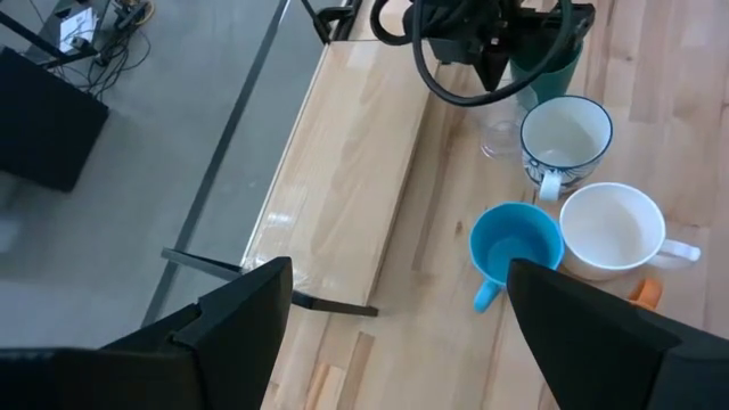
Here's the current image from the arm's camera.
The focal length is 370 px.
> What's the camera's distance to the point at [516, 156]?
That's 19.3 in.
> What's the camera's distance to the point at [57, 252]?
That's 82.9 in.
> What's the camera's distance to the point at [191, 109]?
That's 82.7 in.
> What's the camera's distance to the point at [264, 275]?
That's 3.6 in.
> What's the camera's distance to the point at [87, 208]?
That's 84.2 in.
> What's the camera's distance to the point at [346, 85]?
That's 22.4 in.
